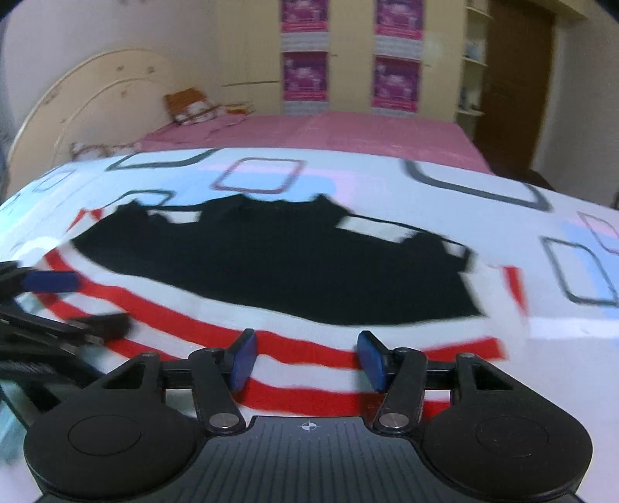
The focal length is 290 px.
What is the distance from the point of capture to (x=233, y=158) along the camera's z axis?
1.355 ft

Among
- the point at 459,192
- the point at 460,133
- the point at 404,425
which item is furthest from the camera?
the point at 460,133

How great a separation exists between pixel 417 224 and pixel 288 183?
0.536ft

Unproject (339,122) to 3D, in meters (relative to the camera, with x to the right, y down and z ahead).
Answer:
(0.162, -0.827, 1.501)

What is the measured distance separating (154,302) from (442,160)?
1222 millimetres

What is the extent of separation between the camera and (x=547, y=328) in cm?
17.2

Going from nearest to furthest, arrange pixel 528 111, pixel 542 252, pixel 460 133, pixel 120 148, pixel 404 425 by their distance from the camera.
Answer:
pixel 404 425 → pixel 542 252 → pixel 120 148 → pixel 460 133 → pixel 528 111

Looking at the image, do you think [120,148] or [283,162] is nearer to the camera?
[283,162]

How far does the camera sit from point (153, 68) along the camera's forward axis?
124.9 cm

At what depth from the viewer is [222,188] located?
0.336m

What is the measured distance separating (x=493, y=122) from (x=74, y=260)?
10.253ft

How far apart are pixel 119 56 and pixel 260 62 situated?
123.0cm

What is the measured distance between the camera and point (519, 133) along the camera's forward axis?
2127mm

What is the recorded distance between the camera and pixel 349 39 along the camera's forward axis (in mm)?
1698

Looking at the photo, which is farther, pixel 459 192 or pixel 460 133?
pixel 460 133

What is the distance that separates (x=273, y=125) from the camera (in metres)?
1.609

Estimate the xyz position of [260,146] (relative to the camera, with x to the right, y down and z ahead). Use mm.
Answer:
(-249, -593, 1315)

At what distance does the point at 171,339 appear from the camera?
154 millimetres

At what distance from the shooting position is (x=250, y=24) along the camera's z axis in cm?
165.2

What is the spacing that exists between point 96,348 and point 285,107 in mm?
2448

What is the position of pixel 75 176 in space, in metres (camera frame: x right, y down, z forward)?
(-0.504, -0.194, 0.441)

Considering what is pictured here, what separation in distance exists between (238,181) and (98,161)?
17.55 inches
